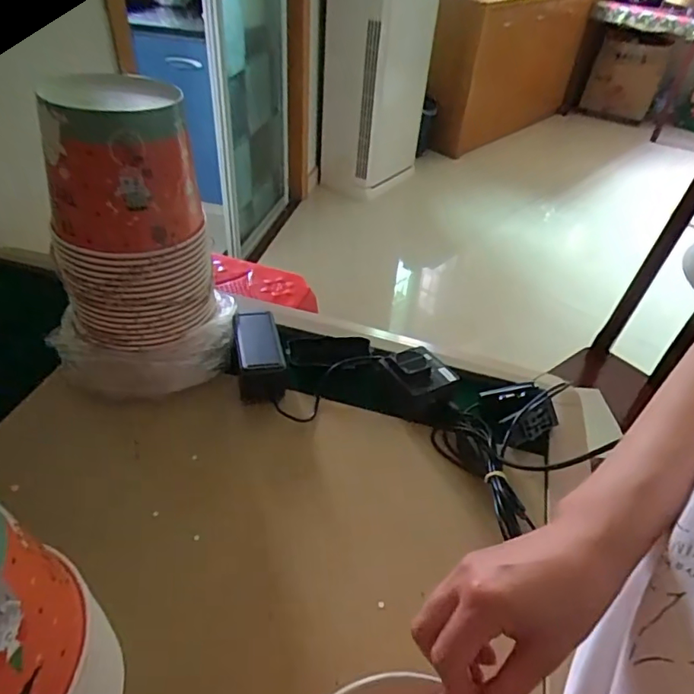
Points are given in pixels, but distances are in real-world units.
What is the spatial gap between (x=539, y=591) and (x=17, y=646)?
0.900 ft

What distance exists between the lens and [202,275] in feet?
1.980

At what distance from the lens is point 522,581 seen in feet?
0.922

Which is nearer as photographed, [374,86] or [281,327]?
[281,327]

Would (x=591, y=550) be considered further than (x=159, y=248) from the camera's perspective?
No

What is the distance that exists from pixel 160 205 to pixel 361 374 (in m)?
0.304

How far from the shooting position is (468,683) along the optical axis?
11.23 inches

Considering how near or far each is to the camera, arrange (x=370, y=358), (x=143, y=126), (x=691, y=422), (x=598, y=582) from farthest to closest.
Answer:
(x=370, y=358) → (x=143, y=126) → (x=691, y=422) → (x=598, y=582)

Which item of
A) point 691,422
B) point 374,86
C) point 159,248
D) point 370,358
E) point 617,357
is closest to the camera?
point 691,422

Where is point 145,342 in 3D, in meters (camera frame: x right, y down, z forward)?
(-0.228, -0.006, 0.598)

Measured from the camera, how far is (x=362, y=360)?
682 mm

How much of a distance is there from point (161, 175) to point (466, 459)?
442mm

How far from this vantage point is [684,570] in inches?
10.82

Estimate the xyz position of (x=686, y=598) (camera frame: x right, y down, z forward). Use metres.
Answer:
(0.175, 0.130, 0.273)

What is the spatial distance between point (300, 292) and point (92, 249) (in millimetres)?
611

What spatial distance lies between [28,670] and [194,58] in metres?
2.592

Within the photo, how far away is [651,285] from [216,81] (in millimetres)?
1677

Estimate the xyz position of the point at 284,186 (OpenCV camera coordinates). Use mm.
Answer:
(-295, -766, 2516)

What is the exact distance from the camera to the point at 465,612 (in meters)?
0.279

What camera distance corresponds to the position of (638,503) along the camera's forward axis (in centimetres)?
30.1

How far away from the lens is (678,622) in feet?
0.907

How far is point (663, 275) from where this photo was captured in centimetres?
119.1

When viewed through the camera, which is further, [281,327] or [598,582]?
[281,327]
